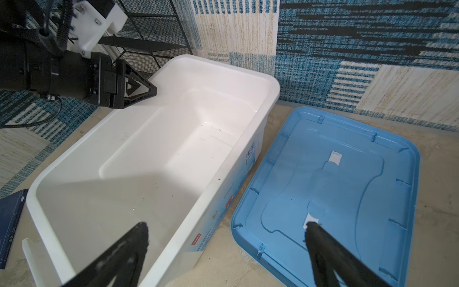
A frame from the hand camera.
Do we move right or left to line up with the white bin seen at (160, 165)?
Left, judging by the image.
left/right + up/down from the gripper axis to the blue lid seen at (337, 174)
Move the gripper 21.9 centimetres right and 11.0 centimetres down.
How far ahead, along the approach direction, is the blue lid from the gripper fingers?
I'd say 19.2 centimetres.
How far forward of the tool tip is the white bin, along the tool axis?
25.8 centimetres.
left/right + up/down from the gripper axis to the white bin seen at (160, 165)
Go 15.4 centimetres left and 13.3 centimetres down.
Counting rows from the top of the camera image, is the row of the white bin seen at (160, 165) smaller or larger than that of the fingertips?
The row number is smaller for the white bin seen at (160, 165).
